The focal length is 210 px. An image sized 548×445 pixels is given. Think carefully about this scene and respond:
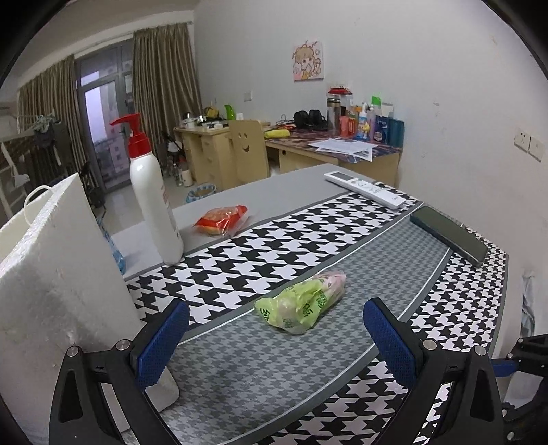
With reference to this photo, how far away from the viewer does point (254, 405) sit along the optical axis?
0.127m

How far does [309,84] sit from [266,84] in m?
0.552

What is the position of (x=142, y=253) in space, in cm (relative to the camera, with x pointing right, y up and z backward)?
(-20.8, -2.4, -28.3)

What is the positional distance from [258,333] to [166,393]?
10.2 centimetres

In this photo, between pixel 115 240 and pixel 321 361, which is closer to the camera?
pixel 321 361

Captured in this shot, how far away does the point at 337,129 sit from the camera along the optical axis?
1.018m

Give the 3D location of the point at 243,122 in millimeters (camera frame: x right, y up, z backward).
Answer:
(-168, 600, -963)

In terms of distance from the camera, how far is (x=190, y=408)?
120mm

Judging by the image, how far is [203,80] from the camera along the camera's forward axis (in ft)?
8.096

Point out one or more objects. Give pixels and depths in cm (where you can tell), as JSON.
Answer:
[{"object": "pump bottle", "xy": [154, 199], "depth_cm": 20.8}, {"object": "green plastic bag", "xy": [301, 305], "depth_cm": 16.5}, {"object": "red snack packet", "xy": [223, 219], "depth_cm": 30.3}, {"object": "white foam box", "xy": [51, 291]}, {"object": "dark phone", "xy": [449, 236], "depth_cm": 26.0}, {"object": "remote", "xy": [365, 188], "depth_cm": 38.9}]

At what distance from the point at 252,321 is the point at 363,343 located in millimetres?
108

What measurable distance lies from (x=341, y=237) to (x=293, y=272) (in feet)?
0.316

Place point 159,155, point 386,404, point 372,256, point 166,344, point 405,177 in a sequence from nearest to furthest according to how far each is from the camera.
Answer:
point 166,344 < point 386,404 < point 372,256 < point 405,177 < point 159,155

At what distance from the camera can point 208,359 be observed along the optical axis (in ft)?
0.524

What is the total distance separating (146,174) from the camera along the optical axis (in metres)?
0.192

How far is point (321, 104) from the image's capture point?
1.199m

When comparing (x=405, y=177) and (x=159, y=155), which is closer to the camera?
(x=405, y=177)

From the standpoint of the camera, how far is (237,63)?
1.684m
